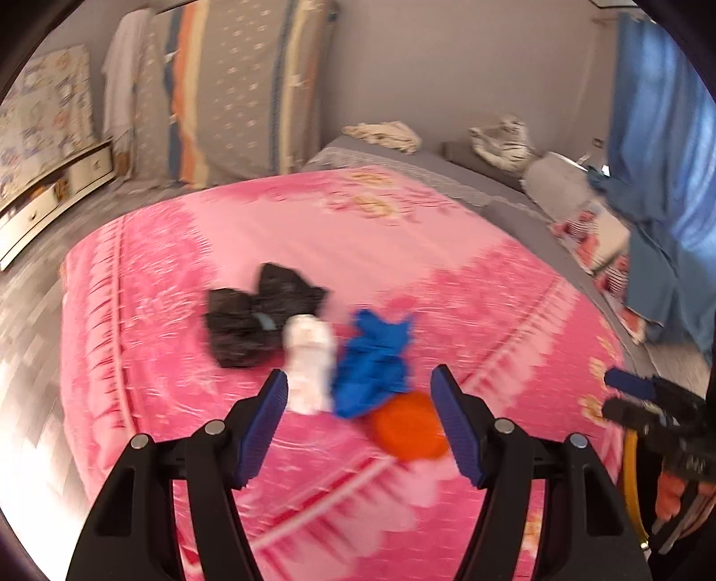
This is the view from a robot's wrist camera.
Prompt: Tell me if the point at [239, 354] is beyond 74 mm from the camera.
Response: Yes

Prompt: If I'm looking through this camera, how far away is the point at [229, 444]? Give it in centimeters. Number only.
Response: 6.6

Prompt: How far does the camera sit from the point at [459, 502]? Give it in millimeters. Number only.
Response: 144

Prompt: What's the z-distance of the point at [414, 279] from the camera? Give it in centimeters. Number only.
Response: 32.5

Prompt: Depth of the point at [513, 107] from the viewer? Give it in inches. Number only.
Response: 63.1

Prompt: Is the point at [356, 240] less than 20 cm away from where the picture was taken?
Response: No

